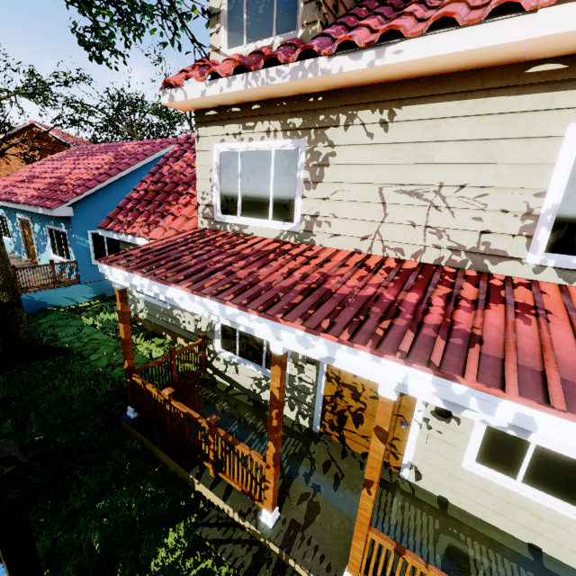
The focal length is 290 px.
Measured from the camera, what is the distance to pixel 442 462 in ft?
14.1

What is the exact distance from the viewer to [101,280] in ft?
40.3

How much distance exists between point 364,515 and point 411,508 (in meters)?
1.84

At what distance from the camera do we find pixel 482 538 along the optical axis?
3906 millimetres

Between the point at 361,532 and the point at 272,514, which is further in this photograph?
the point at 272,514

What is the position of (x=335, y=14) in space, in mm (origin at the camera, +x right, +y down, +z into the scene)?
(686, -3964, 4180)

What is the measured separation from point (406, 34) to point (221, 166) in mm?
3518

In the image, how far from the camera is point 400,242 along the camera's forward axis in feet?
13.0

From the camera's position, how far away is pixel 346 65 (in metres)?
3.40

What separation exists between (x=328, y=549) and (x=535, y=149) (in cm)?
526

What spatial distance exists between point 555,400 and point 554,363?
41 centimetres

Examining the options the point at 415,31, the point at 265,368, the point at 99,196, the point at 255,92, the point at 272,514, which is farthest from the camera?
the point at 99,196

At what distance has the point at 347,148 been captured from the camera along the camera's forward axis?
407 cm

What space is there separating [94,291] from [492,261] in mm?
13738

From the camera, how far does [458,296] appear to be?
3.03 metres

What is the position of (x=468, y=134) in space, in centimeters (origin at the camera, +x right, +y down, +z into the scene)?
(206, -176, 329)

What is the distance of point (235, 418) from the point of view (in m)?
5.73

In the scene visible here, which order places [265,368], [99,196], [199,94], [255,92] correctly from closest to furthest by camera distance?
[255,92] < [199,94] < [265,368] < [99,196]

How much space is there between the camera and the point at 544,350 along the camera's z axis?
2217 mm

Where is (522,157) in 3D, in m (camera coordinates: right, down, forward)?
(2.51, -1.39, 3.09)

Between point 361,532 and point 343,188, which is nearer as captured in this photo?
point 361,532

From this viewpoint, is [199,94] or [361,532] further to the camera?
[199,94]

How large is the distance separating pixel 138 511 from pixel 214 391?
245cm
